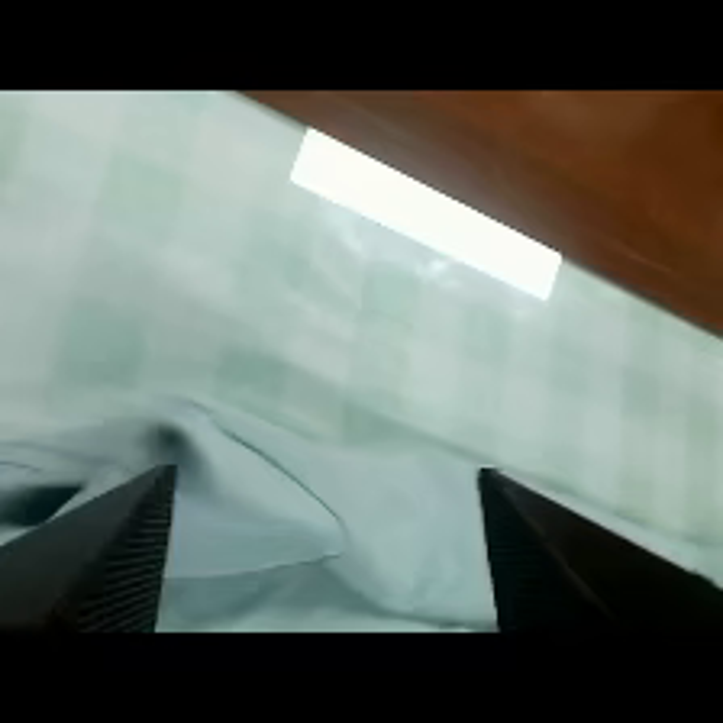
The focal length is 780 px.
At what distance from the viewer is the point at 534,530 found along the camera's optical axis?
9.8cm

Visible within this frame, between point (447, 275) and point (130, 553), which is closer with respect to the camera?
point (130, 553)

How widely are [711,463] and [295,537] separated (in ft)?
1.23

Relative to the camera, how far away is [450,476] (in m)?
0.46

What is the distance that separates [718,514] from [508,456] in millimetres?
226

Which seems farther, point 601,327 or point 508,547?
point 601,327

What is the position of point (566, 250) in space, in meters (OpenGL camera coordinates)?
(0.162, 0.087, -0.546)

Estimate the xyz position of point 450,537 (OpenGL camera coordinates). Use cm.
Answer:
(6.5, -9.5, -44.8)

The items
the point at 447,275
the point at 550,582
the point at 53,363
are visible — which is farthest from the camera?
the point at 447,275

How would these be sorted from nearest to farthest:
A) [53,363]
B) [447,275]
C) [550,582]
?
1. [550,582]
2. [53,363]
3. [447,275]

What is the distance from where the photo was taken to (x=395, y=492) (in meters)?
0.43

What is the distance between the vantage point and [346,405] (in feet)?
1.39

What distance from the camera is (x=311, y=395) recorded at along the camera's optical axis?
16.20 inches

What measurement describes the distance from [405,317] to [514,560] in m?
0.35

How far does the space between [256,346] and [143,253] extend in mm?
73

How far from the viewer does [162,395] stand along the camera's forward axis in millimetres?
366

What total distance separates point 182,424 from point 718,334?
1.536 feet

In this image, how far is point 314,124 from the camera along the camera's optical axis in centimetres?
44.4

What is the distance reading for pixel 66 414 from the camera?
34.0cm

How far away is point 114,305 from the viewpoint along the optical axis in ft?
1.19

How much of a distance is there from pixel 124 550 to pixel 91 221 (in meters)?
0.30

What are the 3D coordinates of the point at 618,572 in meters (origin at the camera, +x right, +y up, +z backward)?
(0.031, -0.022, -0.086)

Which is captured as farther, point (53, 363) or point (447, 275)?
point (447, 275)
